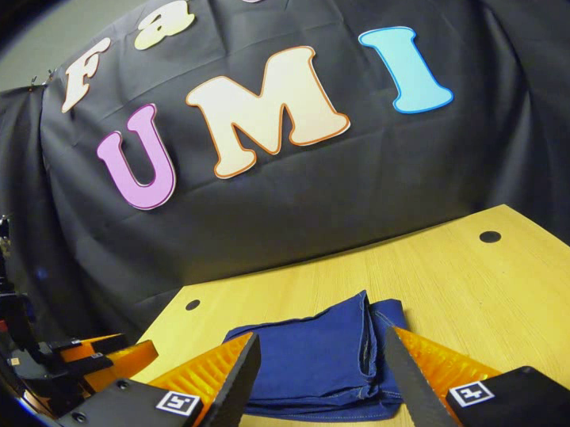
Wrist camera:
What's the range from the camera to the point at (162, 89)?
1. 0.59 metres
2. 1.23 metres
1
Checking: how far is the point at (309, 99) from my camera right now?
1. 0.57 metres
2. 1.01 metres
1
What is the distance between the camera and the point at (101, 252)?
1. 1.37 metres
2. 0.81 metres
2
Report the point-to-point distance between the point at (101, 252) and the point at (452, 247).
1. 8.75 metres
2. 4.50 metres
3. 2.31 metres
4. 1.19 metres
4
I want to know how far the point at (182, 353) is from the camera.
1. 0.51 metres
2. 0.91 metres
3. 1.64 metres
4. 2.94 metres
1
In this picture, how far from the camera is the point at (204, 48)?
1. 1.25 metres
2. 0.54 metres
3. 1.91 metres
4. 0.82 metres
2
How far is it from the point at (460, 184) over to the point at (204, 48)?
1. 0.42 metres
2. 0.84 metres
3. 1.69 metres
2
